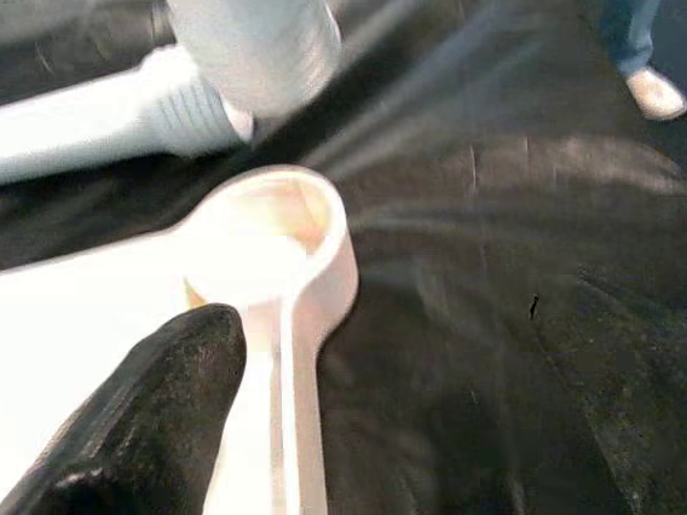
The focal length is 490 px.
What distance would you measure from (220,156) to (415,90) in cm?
8.8

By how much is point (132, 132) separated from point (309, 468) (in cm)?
15.6

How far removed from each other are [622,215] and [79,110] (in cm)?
21.0

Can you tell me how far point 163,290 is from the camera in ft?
0.547

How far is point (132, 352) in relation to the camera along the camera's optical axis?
0.264 ft

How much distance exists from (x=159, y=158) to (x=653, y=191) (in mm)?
194

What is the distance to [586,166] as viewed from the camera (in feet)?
0.572

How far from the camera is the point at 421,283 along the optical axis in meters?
0.161

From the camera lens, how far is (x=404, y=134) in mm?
198

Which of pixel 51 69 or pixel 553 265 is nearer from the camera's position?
pixel 553 265

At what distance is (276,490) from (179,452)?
6.0cm

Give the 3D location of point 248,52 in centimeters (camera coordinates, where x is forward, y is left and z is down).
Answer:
(13.7, 2.6, -5.7)

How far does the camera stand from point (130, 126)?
20.5cm

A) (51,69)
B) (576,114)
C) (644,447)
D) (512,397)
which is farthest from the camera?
(51,69)

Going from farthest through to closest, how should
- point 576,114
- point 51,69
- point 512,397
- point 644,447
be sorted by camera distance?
point 51,69
point 576,114
point 512,397
point 644,447

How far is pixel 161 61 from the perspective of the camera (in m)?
0.194

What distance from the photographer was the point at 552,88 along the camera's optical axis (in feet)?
0.644

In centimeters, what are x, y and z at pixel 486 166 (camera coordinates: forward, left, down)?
(18.1, -5.3, -3.4)

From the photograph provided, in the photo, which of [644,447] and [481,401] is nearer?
[644,447]

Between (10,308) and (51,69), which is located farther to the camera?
(51,69)

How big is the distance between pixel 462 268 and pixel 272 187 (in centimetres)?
6.8

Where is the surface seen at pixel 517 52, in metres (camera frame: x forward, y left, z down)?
(0.210, -0.075, -0.088)

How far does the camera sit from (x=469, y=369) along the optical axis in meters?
0.143
